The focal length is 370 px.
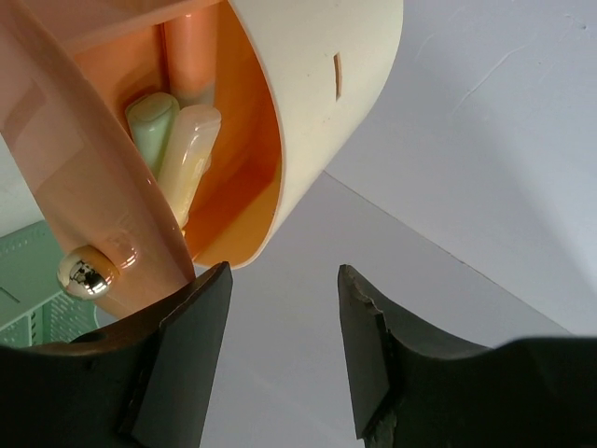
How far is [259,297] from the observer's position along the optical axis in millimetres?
624

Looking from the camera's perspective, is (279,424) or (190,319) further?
(279,424)

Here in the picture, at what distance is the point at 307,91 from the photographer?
6.11 inches

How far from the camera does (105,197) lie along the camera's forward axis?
0.118 m

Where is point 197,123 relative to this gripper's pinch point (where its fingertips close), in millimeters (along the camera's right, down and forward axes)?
(-38, -62, 8)

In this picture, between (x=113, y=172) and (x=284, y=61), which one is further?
(x=284, y=61)

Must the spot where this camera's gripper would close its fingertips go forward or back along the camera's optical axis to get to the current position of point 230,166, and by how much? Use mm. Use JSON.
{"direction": "forward", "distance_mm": 147}

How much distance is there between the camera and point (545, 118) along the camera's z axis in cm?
41.4

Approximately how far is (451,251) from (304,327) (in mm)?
316

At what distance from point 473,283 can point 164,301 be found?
27.20 inches

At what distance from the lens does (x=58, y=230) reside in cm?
15.0

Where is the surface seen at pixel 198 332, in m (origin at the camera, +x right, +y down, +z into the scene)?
(-0.027, 0.028, 0.098)

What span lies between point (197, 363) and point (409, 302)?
0.608 metres

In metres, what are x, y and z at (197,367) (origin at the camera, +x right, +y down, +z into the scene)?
(-0.027, 0.037, 0.098)

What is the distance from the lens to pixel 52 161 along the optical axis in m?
0.116

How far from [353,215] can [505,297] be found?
0.322 metres

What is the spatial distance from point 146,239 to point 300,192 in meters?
0.095

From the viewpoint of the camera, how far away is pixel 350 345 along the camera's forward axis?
0.366 feet

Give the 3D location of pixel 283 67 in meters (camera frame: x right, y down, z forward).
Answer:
(-0.006, -0.061, 0.138)

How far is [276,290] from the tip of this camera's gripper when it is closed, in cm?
49.2

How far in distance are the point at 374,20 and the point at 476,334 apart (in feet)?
1.990

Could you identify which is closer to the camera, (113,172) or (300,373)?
(113,172)

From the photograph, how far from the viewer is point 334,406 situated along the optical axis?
57.6cm

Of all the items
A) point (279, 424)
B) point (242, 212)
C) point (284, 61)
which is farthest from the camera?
point (279, 424)

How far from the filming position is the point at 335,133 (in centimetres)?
20.2

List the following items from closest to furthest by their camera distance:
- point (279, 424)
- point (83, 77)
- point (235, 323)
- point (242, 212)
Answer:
point (83, 77) → point (242, 212) → point (279, 424) → point (235, 323)

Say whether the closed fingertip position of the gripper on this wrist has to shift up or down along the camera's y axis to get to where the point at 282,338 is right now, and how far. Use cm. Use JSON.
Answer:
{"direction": "down", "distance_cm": 16.3}
